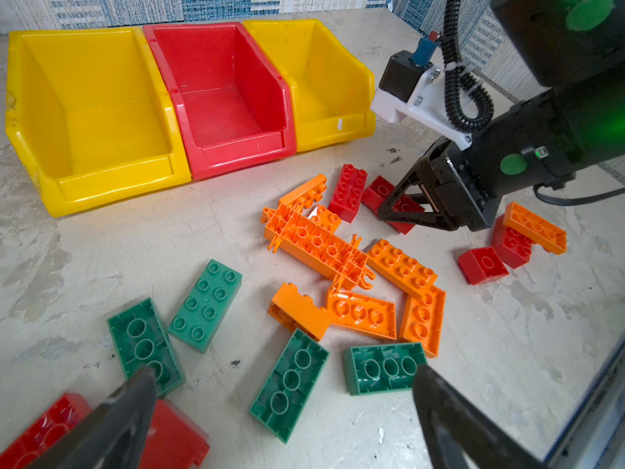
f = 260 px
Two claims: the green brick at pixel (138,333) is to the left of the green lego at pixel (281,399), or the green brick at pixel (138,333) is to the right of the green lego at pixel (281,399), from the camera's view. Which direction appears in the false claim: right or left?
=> right
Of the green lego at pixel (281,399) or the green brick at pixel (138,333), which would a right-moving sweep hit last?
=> the green lego
